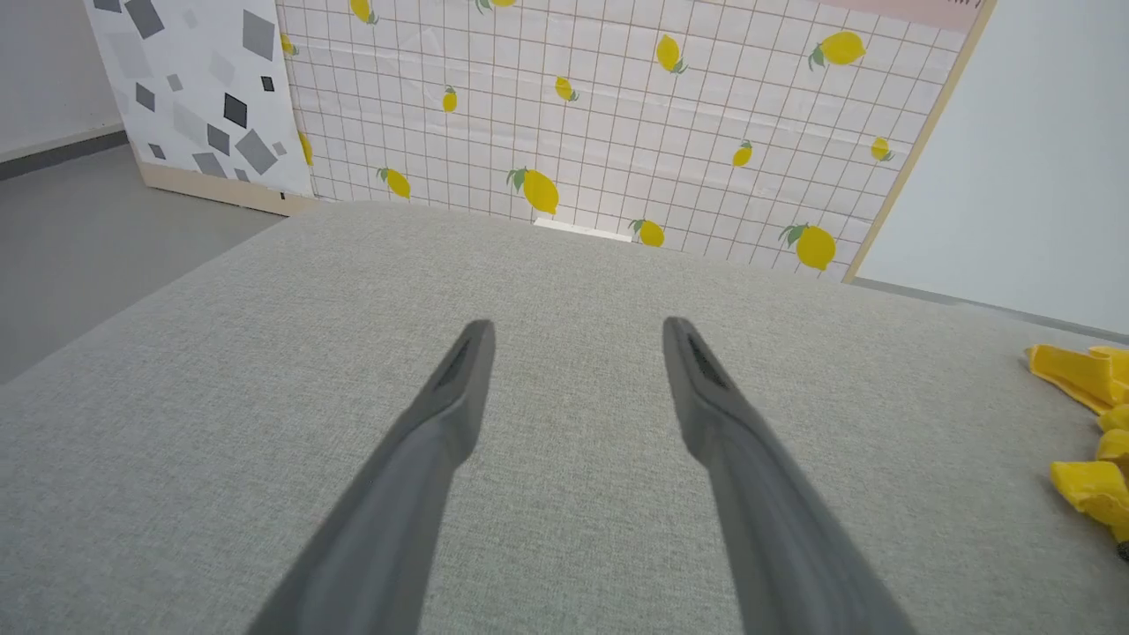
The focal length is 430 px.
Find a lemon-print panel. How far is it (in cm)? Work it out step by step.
Pixel: (617, 115)
Opposite edges: (308, 139), (924, 139)
Size in the image = 924 - 308 = 616 px
Real size: about 123.8 cm
Distance = focal length * real size / size in the image = 430 * 123.8 / 616 = 86.4 cm
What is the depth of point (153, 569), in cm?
15.3
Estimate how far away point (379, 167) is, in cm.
97.4
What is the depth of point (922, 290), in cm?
103.1
